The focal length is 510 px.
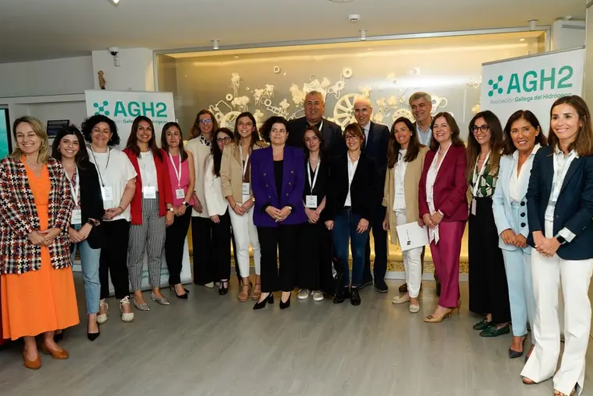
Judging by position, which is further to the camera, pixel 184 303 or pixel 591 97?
pixel 184 303

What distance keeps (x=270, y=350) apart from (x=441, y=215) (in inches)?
67.8

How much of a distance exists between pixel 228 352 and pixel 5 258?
165cm

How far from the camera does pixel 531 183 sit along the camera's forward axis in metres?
3.11

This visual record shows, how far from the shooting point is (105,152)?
168 inches

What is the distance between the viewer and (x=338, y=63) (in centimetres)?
621

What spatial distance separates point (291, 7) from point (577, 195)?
2889 mm

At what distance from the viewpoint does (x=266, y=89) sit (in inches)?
252

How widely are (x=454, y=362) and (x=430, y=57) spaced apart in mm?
3763

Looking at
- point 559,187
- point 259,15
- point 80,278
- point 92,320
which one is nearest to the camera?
point 559,187

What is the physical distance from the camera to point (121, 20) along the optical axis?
4915 millimetres

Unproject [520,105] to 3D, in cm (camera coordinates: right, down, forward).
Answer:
(184, -76, 416)

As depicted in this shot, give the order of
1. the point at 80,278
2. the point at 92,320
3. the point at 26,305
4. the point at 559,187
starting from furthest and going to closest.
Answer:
the point at 80,278, the point at 92,320, the point at 26,305, the point at 559,187

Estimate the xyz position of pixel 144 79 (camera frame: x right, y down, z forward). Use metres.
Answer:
(-1.86, -1.45, 6.28)

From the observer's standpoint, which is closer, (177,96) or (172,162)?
(172,162)

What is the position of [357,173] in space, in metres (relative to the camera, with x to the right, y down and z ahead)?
(0.55, -0.22, 4.57)

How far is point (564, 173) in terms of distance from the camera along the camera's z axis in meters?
2.91

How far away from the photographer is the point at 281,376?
11.0 feet

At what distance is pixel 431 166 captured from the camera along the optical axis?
4.19m

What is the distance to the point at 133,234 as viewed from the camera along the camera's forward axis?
4.63 m

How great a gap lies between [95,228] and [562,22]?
4.91 metres

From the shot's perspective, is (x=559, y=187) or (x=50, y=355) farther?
(x=50, y=355)

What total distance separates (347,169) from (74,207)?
2287 millimetres
